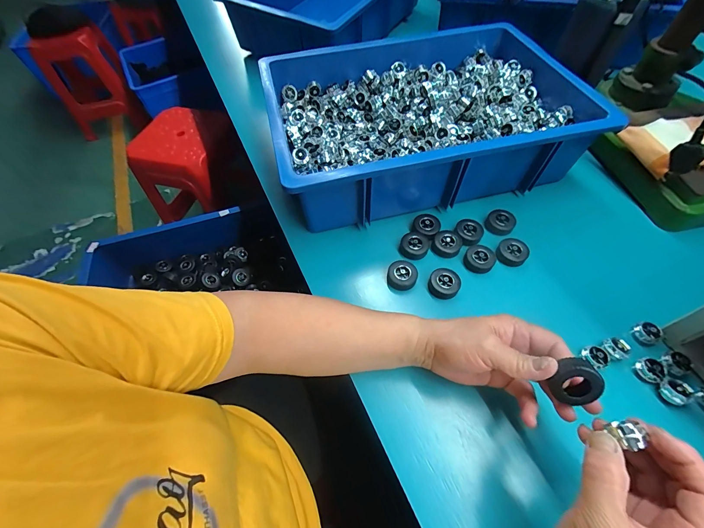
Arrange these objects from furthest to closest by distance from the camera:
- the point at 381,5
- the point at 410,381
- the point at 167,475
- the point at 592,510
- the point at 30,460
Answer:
the point at 381,5 → the point at 410,381 → the point at 167,475 → the point at 592,510 → the point at 30,460

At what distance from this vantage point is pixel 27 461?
6.22 inches

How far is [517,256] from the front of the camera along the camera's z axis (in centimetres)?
40.5

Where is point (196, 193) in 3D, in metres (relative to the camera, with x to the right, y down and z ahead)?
(-0.560, -0.255, 1.120)

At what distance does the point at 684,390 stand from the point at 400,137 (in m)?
0.47

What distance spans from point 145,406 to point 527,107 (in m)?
0.62

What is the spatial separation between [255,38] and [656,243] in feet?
3.38

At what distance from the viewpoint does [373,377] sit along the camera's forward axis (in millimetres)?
342

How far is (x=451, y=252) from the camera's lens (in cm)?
42.1

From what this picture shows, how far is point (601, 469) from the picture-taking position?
0.20 metres

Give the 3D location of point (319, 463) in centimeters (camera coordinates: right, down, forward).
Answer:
(-5.3, 32.3, 50.5)

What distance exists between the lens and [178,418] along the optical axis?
246mm

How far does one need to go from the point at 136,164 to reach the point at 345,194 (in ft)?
3.66

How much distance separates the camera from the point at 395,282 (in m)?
0.39

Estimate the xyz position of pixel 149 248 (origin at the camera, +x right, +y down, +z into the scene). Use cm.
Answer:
(-46.3, -3.6, 71.4)

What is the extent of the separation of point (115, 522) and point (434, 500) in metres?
0.23

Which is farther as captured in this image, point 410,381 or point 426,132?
point 426,132

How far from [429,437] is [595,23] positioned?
1.966 feet

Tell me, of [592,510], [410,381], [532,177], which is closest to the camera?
[592,510]

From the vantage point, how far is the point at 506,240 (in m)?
0.42

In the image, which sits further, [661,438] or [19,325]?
[661,438]

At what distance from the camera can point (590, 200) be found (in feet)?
1.61

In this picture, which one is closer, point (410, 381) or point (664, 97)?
point (410, 381)
